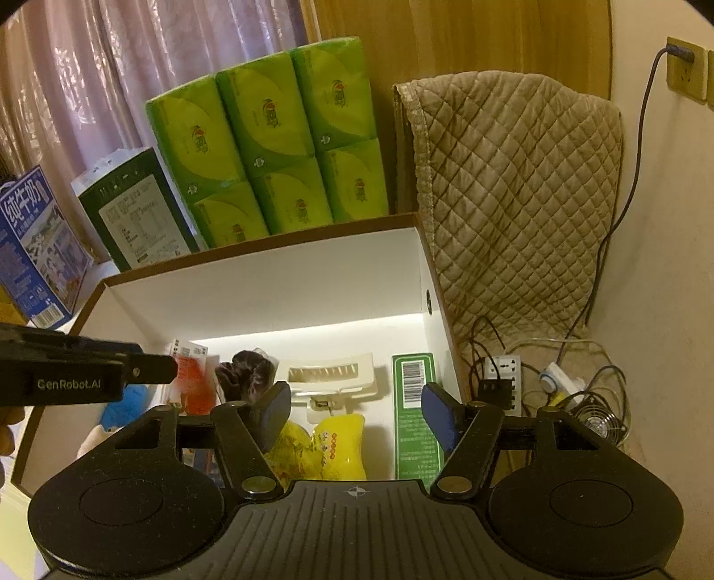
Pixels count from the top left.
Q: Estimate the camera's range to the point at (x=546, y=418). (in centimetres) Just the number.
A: 8
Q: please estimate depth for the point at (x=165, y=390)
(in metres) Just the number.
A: 0.26
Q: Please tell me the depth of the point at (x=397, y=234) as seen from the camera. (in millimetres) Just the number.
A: 261
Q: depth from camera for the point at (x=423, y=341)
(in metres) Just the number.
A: 0.31
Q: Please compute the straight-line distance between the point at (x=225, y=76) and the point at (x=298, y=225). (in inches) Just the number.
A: 8
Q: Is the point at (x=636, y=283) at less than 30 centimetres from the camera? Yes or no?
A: No.
